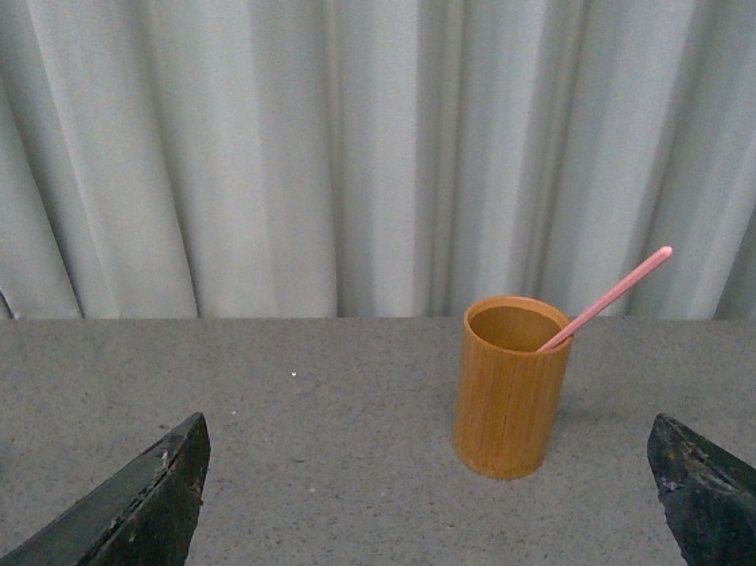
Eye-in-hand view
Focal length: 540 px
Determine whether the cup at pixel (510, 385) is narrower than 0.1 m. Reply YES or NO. YES
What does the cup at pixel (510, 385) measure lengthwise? Looks like 0.149 m.
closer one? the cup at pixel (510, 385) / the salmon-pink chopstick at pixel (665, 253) Going with the salmon-pink chopstick.
